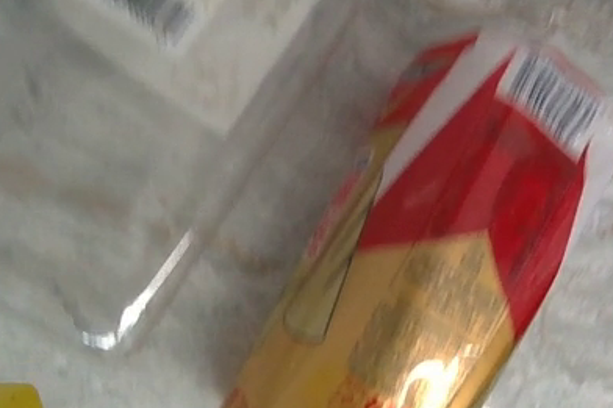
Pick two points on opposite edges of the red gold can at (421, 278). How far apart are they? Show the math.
Physical span ≈ 6.4 cm
Edge pixels: (323, 222), (520, 334)
Span in the image = √((520 − 323)² + (334 − 222)²) = 227 px
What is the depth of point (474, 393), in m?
0.162
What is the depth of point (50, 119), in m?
0.185
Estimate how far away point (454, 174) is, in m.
0.164
